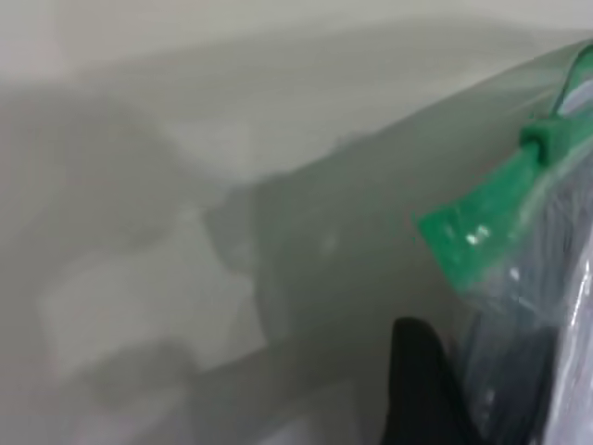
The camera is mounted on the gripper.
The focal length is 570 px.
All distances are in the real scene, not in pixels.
Between the spot at pixel (269, 74) and the spot at pixel (15, 389), how far is it? Round it. Write numbers in words.
Nine centimetres.
Does the spot at pixel (210, 400) lie beyond 7 centimetres of the camera?
Yep.
Can you estimate how far the spot at pixel (210, 400) is from the spot at pixel (149, 85)? Round it. Write numbers in words.
Seven centimetres.
Estimate the camera's range to the spot at pixel (269, 74). Round it. Write numbers in words.
Fourteen centimetres.
Looking at this photo, what's the depth of the spot at pixel (15, 389)? Round it. Write numbers in words.
Eleven centimetres.
Camera distance of the spot at pixel (126, 200)? Round it. Write numbers in words.
Twelve centimetres.
Estimate how far from the lens the spot at pixel (116, 234) is. Round it. Write numbers in words.
Twelve centimetres.
In this picture, how far from the camera is the spot at pixel (149, 85)? Round it. Write numbers in words.
Twelve centimetres.
